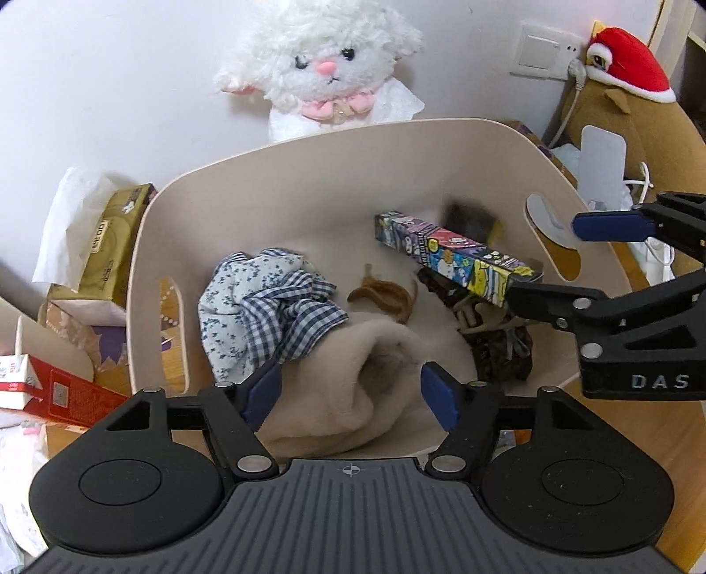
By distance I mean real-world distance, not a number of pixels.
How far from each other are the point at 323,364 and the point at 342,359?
12 mm

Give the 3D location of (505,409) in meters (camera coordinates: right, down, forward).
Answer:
(0.043, 0.033, 0.080)

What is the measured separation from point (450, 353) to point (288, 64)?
0.26m

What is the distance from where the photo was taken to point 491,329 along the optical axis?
0.23 m

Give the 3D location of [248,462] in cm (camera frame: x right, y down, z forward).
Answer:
(-2.2, 3.6, 6.1)

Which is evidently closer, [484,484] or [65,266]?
[484,484]

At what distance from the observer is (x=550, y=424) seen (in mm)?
68

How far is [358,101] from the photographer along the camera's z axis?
22.8 centimetres

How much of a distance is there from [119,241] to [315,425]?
245 mm

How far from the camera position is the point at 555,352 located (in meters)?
0.21

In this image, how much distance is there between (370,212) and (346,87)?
11.7cm

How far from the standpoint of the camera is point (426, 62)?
30.1cm

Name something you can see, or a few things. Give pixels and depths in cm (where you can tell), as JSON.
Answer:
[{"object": "colourful long box", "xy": [454, 253], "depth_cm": 21.7}, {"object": "white plush lamb", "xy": [326, 66], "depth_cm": 19.8}, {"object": "black cube", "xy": [470, 221], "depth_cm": 28.8}, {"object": "red carton", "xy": [52, 389]}, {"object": "tissue box", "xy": [110, 238], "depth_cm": 25.4}, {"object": "beige plastic bin", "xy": [309, 176], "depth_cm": 24.5}]

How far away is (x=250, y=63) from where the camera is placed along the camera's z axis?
8.29 inches

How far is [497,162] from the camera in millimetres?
248

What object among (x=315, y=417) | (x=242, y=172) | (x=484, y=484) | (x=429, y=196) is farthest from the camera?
(x=429, y=196)

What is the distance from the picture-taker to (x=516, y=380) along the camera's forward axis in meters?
0.23

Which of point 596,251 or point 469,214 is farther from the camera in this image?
point 469,214
